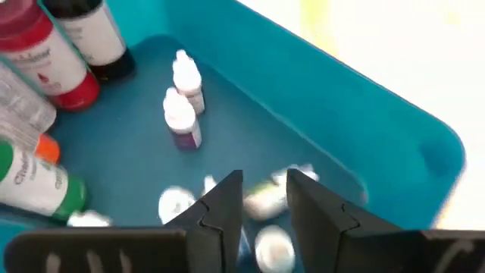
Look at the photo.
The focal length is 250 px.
- How far is the small whitish bottle near (267, 199) from the end of the gripper fingers? I need it in cm. Tell me briefly.
- The distance separating the small whitish bottle near (267, 199) from the fingertips is 3.2 cm.
